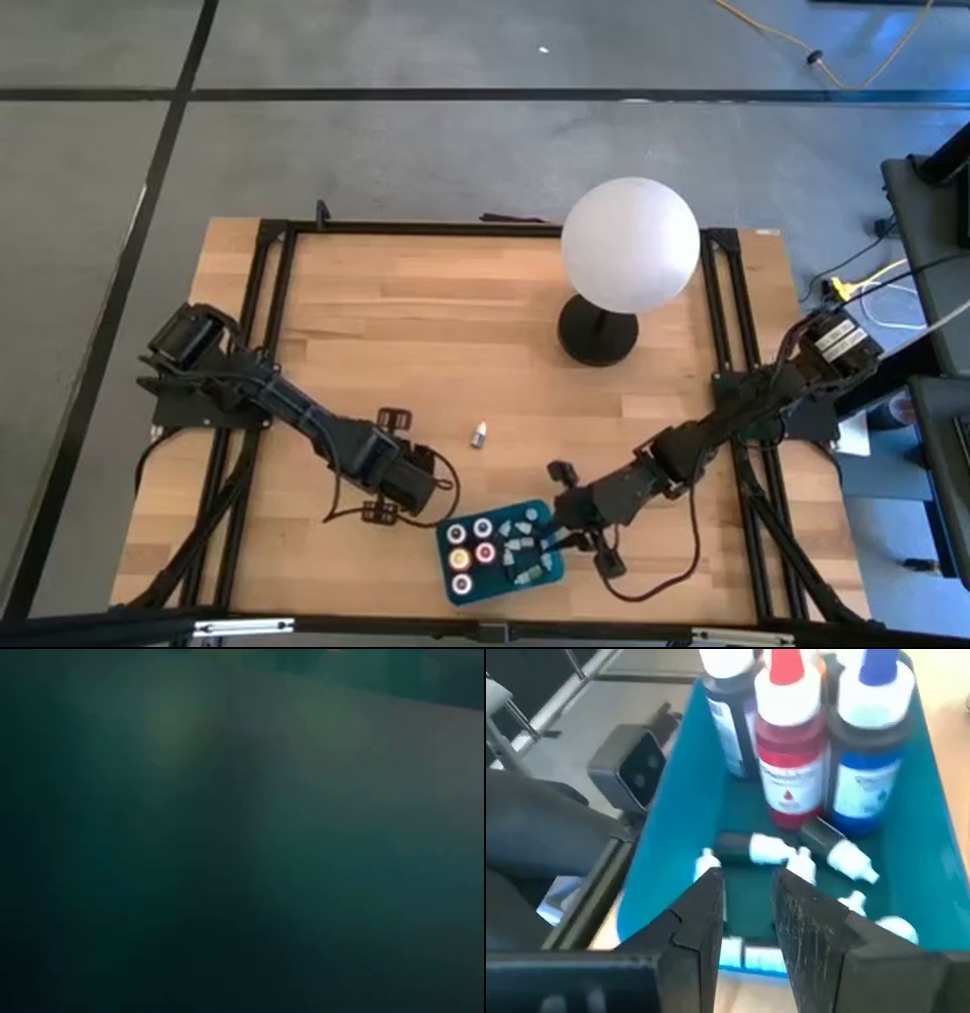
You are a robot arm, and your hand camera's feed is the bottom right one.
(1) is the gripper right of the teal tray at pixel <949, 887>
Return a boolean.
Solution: false
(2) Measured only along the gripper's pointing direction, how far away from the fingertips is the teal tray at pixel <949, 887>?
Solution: Roughly 0.8 centimeters.
